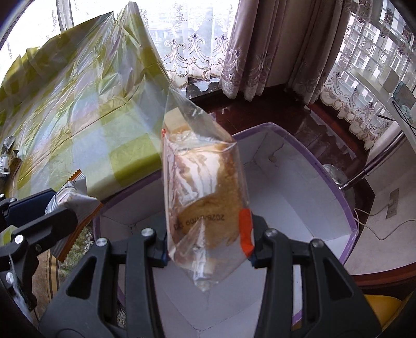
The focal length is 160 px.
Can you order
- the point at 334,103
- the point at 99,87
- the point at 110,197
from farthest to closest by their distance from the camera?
the point at 334,103 > the point at 99,87 > the point at 110,197

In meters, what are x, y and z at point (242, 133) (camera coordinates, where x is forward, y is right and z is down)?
(0.226, 0.045, -0.042)

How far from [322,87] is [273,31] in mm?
765

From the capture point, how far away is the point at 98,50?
0.266m

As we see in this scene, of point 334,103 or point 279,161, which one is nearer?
point 279,161

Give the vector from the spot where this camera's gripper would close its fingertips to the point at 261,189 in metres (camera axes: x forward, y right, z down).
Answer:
(0.173, 0.100, 0.018)

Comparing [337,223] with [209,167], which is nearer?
[209,167]

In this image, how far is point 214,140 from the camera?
99mm

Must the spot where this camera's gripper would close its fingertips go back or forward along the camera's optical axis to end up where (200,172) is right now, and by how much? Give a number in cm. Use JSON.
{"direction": "back", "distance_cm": 4.6}

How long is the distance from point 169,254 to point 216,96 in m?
1.210

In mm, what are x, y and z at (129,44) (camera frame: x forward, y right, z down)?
(191, -139, -201)

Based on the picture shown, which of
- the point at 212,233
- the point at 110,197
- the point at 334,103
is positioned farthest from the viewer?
the point at 334,103

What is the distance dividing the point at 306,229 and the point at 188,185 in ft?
0.992

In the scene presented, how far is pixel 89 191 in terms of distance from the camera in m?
0.139

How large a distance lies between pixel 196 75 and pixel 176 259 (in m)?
1.156

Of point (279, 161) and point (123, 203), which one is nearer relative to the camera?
point (123, 203)

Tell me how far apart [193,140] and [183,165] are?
0.059 ft

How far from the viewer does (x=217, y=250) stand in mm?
66

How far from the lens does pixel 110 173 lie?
153 millimetres

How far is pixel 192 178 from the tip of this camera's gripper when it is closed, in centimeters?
5.6

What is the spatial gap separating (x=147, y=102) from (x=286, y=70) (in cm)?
142.7

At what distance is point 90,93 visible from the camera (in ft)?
0.738

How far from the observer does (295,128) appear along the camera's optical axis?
1212 mm

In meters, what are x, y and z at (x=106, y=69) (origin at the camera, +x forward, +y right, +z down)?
(0.236, -0.213, -0.191)

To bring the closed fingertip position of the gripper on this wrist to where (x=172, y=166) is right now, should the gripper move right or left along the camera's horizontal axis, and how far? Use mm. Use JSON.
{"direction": "left", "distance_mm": 23}

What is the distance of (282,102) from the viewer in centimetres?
134.8

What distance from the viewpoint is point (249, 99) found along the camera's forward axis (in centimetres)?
105.8
